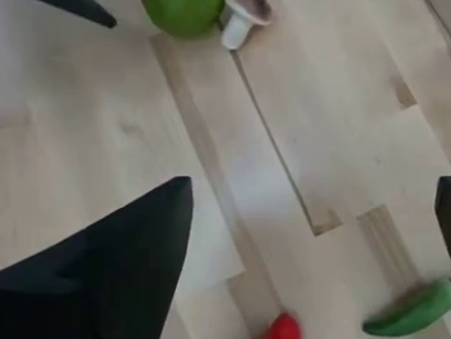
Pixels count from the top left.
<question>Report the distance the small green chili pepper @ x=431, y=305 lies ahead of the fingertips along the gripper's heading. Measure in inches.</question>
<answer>The small green chili pepper @ x=431, y=305 is 2.8 inches ahead.</answer>
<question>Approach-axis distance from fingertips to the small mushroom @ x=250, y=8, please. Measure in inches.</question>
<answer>6.0 inches.</answer>
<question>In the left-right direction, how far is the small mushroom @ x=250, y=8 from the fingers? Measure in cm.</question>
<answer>Looks like 3.2 centimetres left.</answer>
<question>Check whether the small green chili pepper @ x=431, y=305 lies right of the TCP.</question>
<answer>Yes.</answer>
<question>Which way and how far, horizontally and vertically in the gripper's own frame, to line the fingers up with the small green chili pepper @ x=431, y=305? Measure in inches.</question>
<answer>The in-plane displacement from the gripper axis to the small green chili pepper @ x=431, y=305 amounts to 2.5 inches right and 4.0 inches down.</answer>
